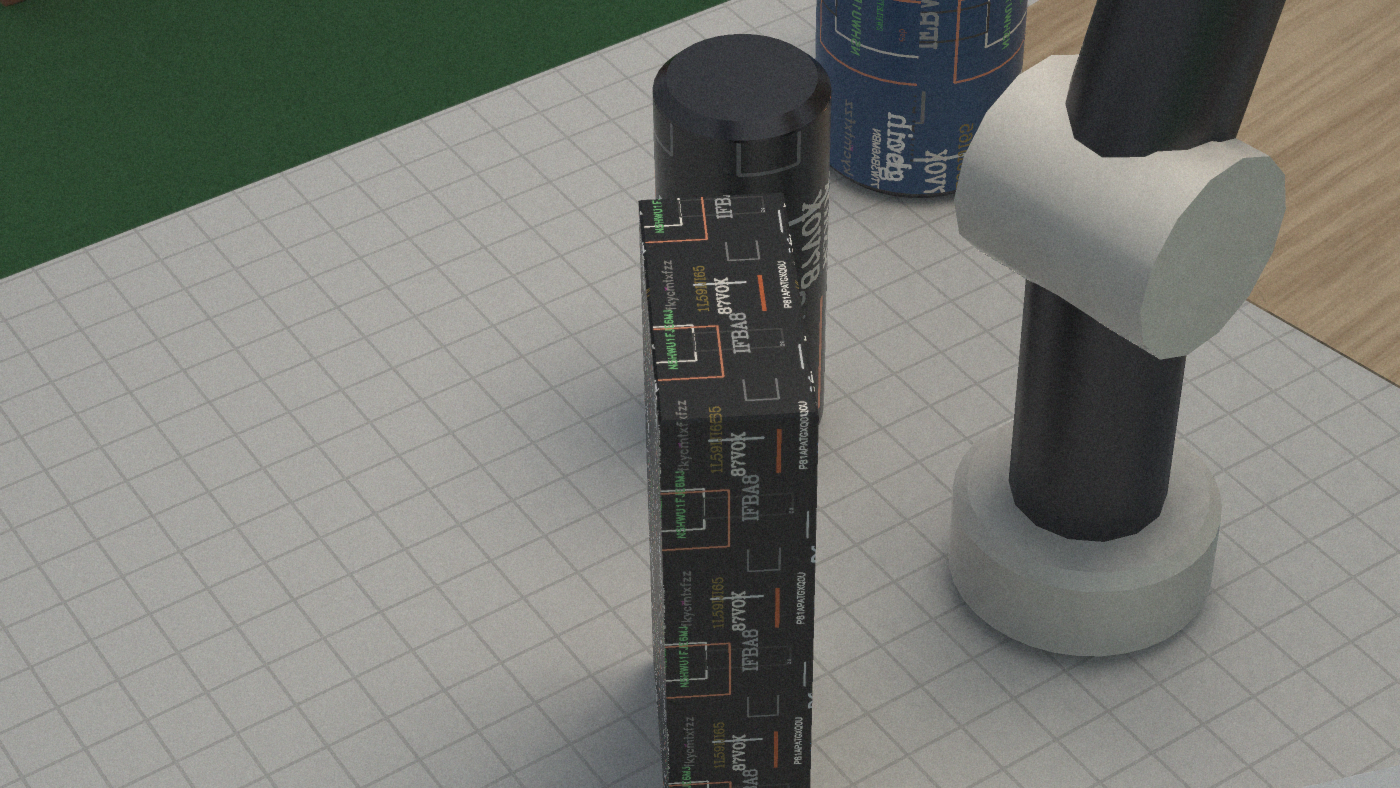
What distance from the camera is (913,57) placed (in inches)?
37.33

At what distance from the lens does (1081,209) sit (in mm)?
732

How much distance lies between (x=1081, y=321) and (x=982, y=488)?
0.285ft

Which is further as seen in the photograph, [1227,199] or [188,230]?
[188,230]

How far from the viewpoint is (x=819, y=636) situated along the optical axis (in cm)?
83.3

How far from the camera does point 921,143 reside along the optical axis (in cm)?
97.2

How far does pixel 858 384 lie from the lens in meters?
0.919

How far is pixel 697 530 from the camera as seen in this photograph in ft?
2.202

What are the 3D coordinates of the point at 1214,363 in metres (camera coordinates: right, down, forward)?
(0.172, -0.010, 0.925)

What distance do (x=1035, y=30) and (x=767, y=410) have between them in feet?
1.510

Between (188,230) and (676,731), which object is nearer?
(676,731)

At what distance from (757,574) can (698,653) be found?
1.21 inches

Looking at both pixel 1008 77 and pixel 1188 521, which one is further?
pixel 1008 77

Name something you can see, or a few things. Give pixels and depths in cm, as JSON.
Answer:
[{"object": "box", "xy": [729, 491], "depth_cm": 66.3}]

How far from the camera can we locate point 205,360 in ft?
3.056

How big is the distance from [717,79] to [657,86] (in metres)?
0.018

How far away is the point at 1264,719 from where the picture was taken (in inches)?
31.72

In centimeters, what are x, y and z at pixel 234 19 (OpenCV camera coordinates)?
(-39.2, -31.6, 233.7)
